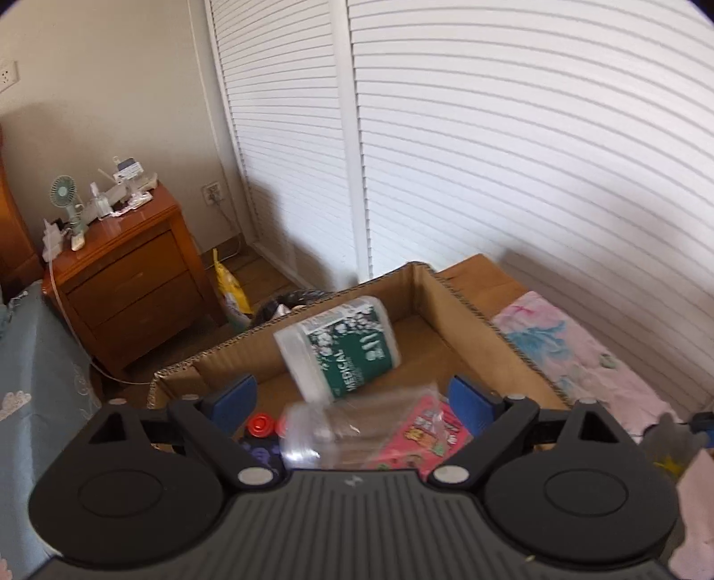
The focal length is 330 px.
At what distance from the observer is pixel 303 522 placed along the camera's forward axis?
4.5 centimetres

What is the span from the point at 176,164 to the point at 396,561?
1.359 metres

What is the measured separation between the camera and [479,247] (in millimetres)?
510

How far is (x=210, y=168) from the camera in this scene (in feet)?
3.868

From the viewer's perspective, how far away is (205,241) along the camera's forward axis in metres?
1.327

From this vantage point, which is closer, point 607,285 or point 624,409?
point 624,409

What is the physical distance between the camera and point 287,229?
1.165 metres

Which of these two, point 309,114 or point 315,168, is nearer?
point 309,114

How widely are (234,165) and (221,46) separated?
506 mm

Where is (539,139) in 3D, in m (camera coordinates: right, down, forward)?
(0.233, -0.199, 0.330)

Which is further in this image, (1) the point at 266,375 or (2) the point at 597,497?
(1) the point at 266,375

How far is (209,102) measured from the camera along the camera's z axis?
100.9cm

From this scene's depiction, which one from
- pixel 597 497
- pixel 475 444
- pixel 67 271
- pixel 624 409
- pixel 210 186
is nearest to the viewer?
pixel 597 497

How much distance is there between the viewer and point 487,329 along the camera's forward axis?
0.228m

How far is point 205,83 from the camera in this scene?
0.953 metres

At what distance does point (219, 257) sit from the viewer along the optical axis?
141.1cm

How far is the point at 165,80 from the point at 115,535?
133.3 cm

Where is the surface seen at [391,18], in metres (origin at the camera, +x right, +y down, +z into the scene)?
(0.059, -0.428, 0.367)

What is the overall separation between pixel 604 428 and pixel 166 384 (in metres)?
0.274

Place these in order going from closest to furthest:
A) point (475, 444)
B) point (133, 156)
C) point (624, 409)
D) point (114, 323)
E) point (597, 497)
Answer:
point (597, 497)
point (475, 444)
point (624, 409)
point (114, 323)
point (133, 156)

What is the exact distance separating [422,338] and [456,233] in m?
0.299

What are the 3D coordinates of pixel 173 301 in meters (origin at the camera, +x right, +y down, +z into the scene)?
(-0.567, 0.005, 0.942)

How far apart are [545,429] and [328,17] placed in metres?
0.685
